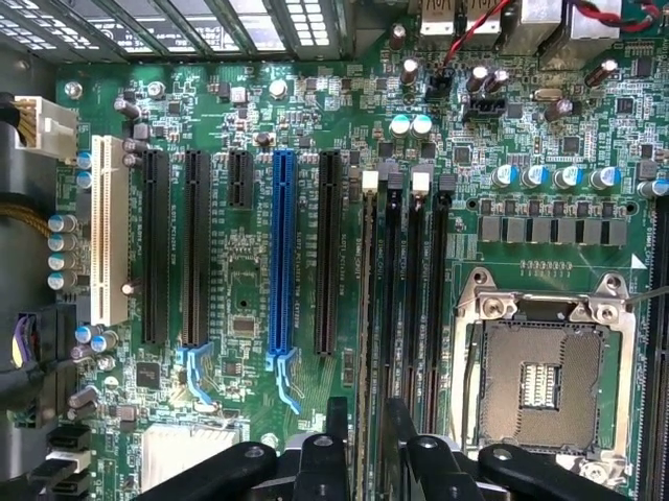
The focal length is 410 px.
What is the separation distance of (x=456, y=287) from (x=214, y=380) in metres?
0.122

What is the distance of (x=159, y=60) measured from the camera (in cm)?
19.1

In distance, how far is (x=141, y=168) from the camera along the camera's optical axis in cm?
19.2

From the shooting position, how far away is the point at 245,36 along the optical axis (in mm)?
168

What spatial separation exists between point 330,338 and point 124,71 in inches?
6.29

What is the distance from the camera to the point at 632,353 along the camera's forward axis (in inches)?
6.97

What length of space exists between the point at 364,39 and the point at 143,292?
153 millimetres

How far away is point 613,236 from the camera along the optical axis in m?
0.171

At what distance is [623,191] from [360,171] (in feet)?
0.374

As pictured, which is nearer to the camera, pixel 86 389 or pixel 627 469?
pixel 627 469

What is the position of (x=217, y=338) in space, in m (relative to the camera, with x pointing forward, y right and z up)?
(0.197, -0.055, -0.040)

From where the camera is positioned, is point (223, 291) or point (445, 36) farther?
point (223, 291)

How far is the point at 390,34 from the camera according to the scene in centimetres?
17.5

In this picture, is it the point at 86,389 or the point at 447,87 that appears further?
the point at 86,389

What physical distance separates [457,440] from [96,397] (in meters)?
0.176

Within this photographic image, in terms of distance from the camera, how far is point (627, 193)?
0.175 metres

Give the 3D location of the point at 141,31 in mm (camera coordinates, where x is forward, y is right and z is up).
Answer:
(166, -78, 92)

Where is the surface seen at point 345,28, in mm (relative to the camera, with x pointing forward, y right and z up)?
(161, 5, 89)

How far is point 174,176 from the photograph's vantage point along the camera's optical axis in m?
0.194

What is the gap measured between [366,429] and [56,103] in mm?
216

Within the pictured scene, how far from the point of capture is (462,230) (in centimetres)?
18.3
